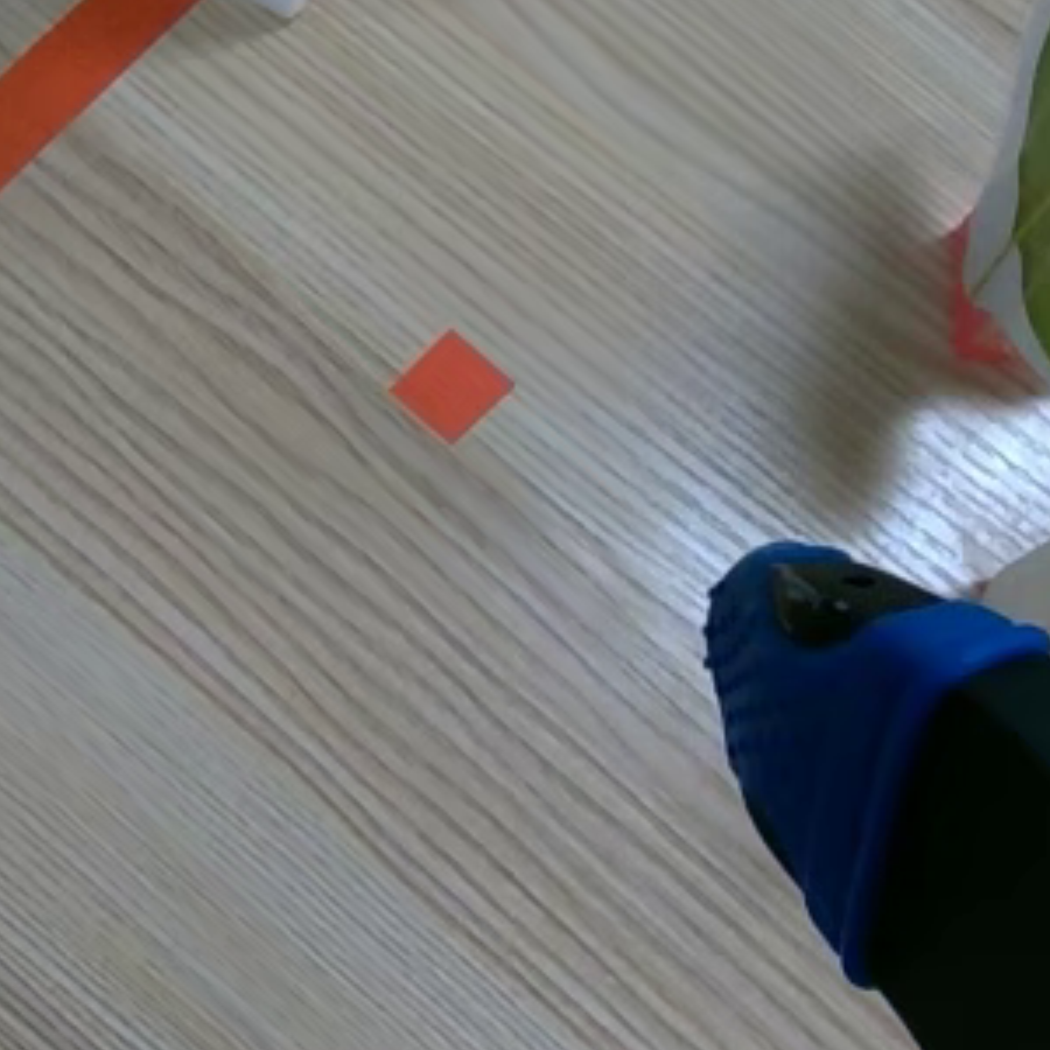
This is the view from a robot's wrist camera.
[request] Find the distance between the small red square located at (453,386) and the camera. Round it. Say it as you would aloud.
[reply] twelve inches
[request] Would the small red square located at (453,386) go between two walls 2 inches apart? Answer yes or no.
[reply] yes
